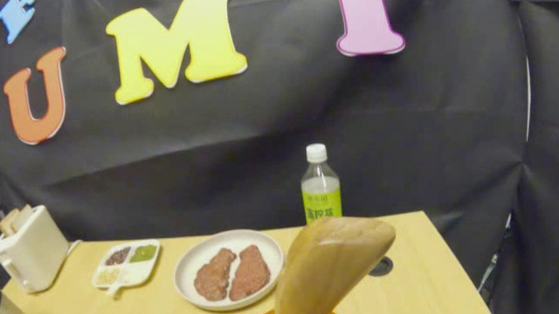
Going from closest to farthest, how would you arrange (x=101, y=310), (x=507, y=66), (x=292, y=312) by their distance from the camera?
(x=292, y=312), (x=101, y=310), (x=507, y=66)

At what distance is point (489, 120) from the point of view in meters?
0.568

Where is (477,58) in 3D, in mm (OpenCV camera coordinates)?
(480, -310, 528)

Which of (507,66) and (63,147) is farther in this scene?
(63,147)

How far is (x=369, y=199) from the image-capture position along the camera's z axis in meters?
0.684

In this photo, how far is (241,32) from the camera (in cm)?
58.2

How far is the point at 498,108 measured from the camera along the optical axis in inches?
21.73

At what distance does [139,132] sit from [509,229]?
3.682 feet

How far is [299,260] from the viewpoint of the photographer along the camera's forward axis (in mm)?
83

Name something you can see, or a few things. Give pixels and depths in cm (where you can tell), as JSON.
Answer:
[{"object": "small divided dish", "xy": [128, 266], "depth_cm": 48.3}, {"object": "white box", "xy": [30, 248]}, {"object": "green-labelled bottle", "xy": [321, 188], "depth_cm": 40.9}, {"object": "wooden spoon", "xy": [330, 269], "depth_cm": 7.9}]

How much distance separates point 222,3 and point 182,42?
143 millimetres

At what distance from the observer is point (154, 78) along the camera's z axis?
24.00 inches

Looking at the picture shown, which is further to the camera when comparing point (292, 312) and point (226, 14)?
point (226, 14)

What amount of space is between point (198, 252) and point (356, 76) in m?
0.541

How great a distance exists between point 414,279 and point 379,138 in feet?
1.275

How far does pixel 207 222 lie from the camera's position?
0.710 m

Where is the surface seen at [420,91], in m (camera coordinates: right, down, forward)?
(0.326, -0.190, 0.585)

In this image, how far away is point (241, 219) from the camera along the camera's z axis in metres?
0.706
